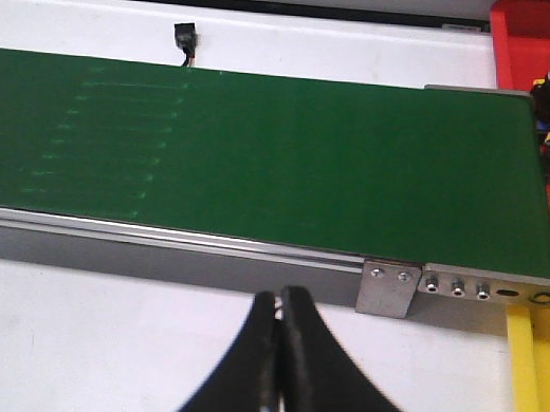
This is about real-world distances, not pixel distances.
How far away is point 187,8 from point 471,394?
0.46 meters

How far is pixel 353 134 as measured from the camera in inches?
14.11

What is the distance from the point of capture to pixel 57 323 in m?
0.36

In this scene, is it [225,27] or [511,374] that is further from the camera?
[225,27]

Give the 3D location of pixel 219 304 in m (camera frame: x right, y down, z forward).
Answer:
(-0.039, 0.069, 0.365)

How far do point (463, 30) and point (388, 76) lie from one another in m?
0.11

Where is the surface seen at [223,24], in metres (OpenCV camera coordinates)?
(-0.054, -0.192, 0.546)

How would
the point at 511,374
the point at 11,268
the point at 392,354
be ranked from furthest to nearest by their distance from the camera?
1. the point at 11,268
2. the point at 392,354
3. the point at 511,374

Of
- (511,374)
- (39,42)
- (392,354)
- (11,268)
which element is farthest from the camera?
(39,42)

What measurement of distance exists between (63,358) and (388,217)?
229 mm

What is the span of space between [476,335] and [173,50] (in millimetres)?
382

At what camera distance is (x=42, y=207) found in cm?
33.0

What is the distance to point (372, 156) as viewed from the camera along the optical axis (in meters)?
0.35

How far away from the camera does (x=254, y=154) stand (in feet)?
1.15

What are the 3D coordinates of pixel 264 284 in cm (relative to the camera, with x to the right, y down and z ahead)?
(-0.7, 5.3, 35.2)

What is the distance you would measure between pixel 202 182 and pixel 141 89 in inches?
4.06

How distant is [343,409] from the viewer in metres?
0.07

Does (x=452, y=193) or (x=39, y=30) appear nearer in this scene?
(x=452, y=193)

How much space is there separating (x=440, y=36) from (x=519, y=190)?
0.26 metres

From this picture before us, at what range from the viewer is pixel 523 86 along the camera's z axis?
476 mm

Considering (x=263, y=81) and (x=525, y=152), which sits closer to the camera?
(x=525, y=152)

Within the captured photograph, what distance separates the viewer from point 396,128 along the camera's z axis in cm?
36.0

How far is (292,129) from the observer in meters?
0.36
